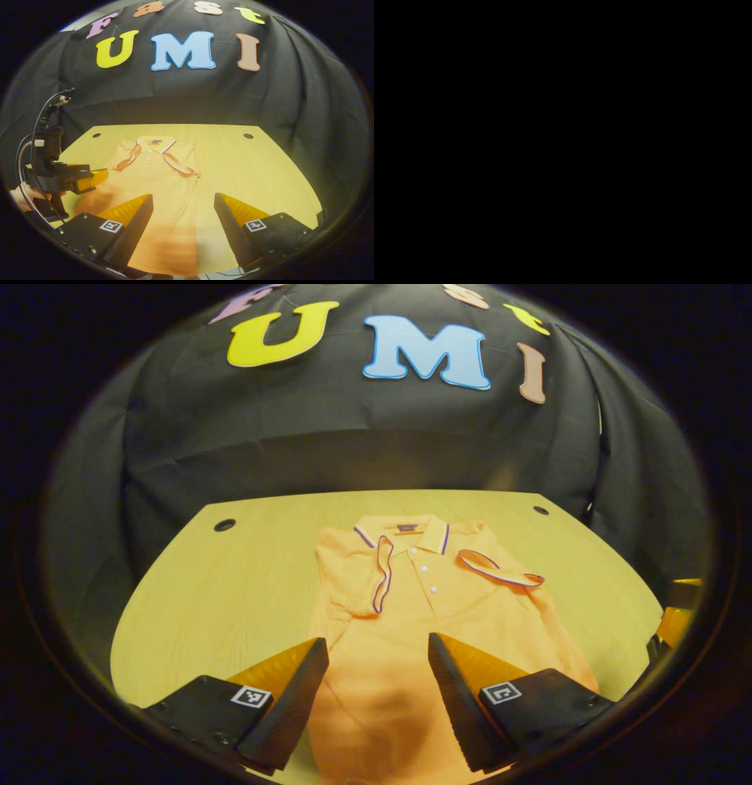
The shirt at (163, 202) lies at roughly 278 millimetres from the camera.
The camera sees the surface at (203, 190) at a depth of 318 millimetres.
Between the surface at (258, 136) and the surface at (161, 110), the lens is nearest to the surface at (258, 136).
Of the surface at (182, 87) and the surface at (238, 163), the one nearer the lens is the surface at (238, 163).
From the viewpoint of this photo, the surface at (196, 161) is 427 millimetres away.
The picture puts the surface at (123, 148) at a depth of 462 millimetres.
